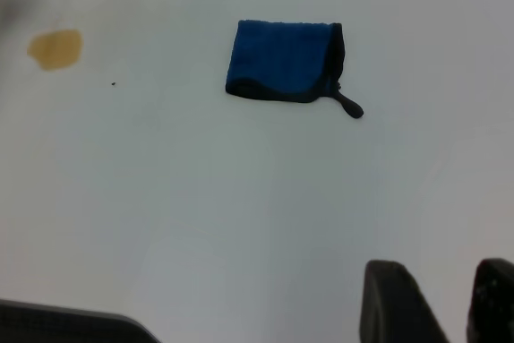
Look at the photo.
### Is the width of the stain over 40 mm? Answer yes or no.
Yes

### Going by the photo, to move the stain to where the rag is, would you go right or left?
Right

